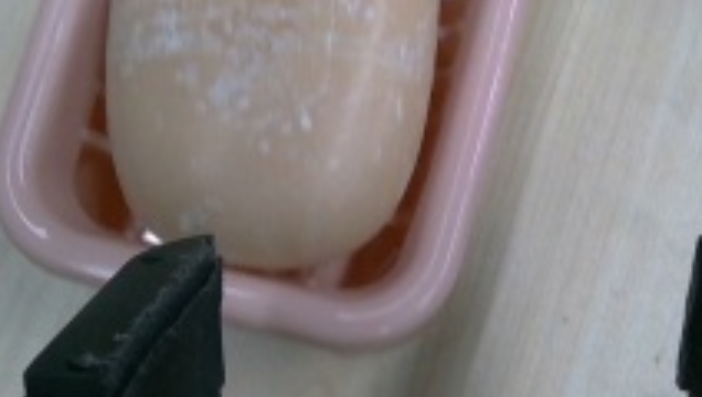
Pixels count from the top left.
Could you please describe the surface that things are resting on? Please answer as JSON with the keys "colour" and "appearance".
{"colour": "pale beige", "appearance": "flat, with a light wood-grain look"}
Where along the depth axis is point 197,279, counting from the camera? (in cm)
8.6 centimeters
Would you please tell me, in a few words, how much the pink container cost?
Sorry, the photo can't show that.
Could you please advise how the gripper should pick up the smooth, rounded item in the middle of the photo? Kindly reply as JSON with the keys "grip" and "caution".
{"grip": "Hold it gently but securely by its opposite sides", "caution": "It may be slippery, so avoid squeezing too hard and lift it slowly"}
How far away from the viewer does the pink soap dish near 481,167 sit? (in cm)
12.7 centimeters
